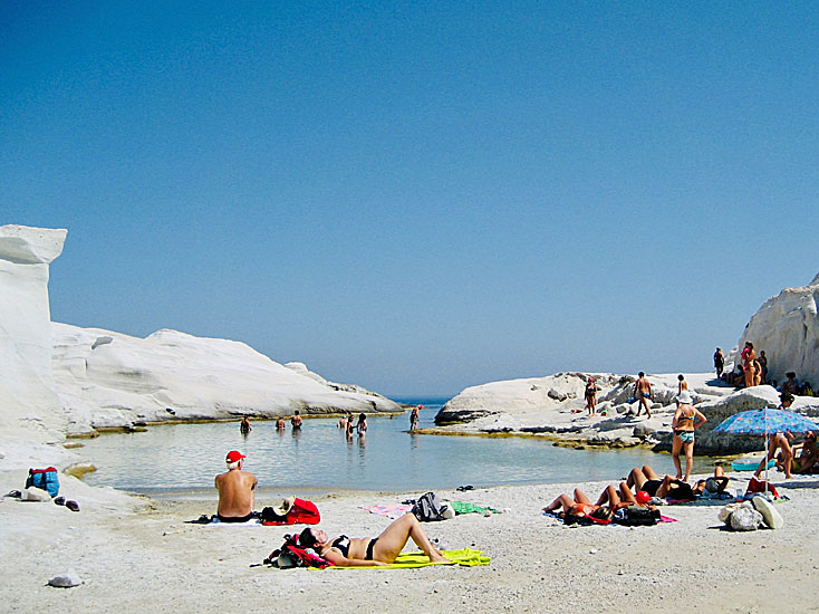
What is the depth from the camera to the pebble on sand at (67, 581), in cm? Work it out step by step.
Edges: (46, 584), (82, 580)
Real span across the line of sight ≈ 35.3 cm
Span in the image = √((82 - 46)² + (584 - 580)²) = 36 px
Focal length ≈ 750 px
Distance from the camera = focal length · real span / span in the image = 750 · 35.3 / 36 = 735.4 cm
